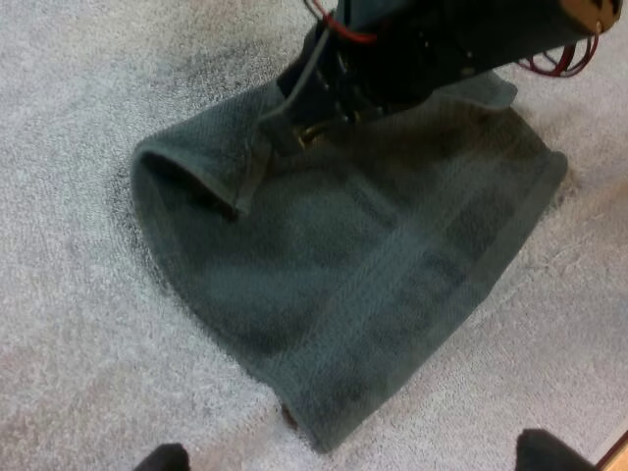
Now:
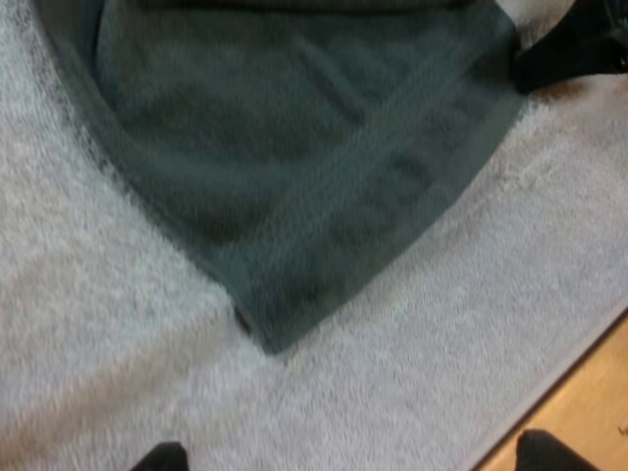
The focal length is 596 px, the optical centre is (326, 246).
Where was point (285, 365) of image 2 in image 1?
[330, 458]
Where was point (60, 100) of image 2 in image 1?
[130, 226]
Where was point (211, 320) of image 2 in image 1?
[261, 417]
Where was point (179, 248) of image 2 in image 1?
[231, 351]
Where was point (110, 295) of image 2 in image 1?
[171, 397]
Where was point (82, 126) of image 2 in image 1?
[149, 248]
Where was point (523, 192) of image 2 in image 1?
[553, 280]
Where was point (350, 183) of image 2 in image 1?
[385, 283]
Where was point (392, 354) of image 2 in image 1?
[432, 445]
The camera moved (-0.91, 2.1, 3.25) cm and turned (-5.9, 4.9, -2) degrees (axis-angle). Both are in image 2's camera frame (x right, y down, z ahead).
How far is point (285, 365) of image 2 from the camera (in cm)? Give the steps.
Match in image 1: (330, 458)
Lens distortion: small
Without the rotation = (330, 458) rotated by (5.9, -4.9, 2) degrees = (273, 391)
Disparity in y = 391 - 365 = 26 px
Pixels from centre = 391 - 246 = 145 px
Depth = (focal length × move down - pixels from centre × move ahead) / disparity = (596 × 2.1 - 145 × 3.25) / 26 = (1251.6 - 471.25) / 26 = 780.35 / 26 = 30.0 cm
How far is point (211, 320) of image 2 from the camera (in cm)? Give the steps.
Match in image 1: (261, 417)
Lens distortion: small
Without the rotation = (261, 417) rotated by (5.9, -4.9, 2) degrees = (206, 351)
Disparity in y = 351 - 320 = 31 px
Pixels from centre = 351 - 246 = 105 px
Depth = (focal length × move down - pixels from centre × move ahead) / disparity = (596 × 2.1 - 105 × 3.25) / 31 = (1251.6 - 341.25) / 31 = 910.35 / 31 = 29.4 cm
